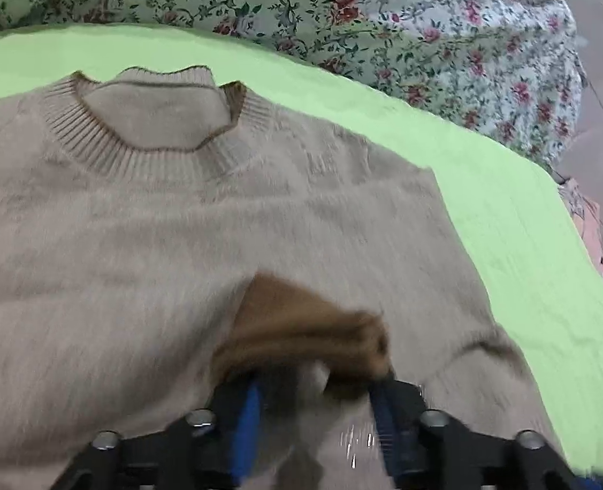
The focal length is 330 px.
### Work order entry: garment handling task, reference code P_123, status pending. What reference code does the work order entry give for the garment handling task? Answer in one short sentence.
The reference code is P_123.

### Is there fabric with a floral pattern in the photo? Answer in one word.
Yes

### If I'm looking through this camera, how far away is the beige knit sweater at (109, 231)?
6.0 inches

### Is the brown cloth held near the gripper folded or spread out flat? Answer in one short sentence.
The brown cloth is folded.

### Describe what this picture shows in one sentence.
A black gripper holds a folded brown cloth over a beige knit sweater laid on a light green surface, with floral fabric behind it.

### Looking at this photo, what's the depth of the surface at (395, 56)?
15.0 inches

